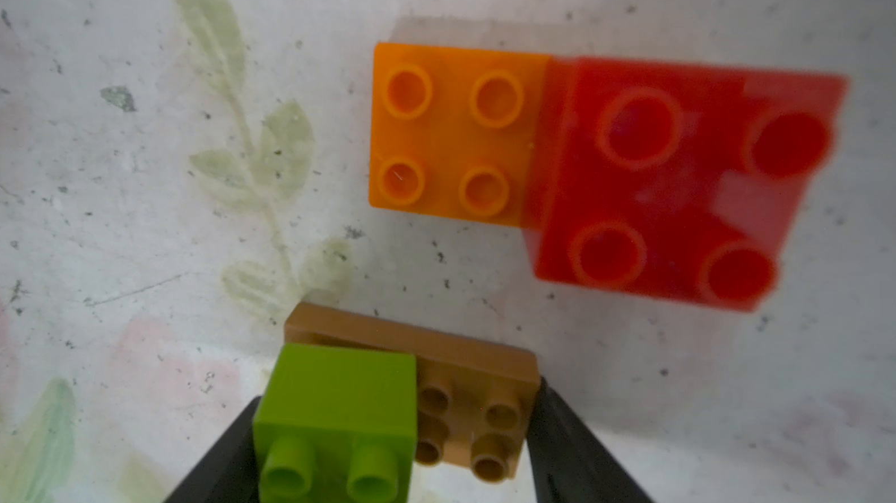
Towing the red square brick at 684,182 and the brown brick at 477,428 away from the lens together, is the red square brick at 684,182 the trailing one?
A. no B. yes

B

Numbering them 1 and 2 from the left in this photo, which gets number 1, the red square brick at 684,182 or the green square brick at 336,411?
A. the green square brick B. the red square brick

A

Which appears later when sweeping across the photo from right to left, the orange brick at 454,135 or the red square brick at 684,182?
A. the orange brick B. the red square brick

A

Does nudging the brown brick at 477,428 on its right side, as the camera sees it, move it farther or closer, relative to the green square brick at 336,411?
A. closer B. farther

A

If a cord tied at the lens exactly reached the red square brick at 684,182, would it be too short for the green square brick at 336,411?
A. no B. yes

B

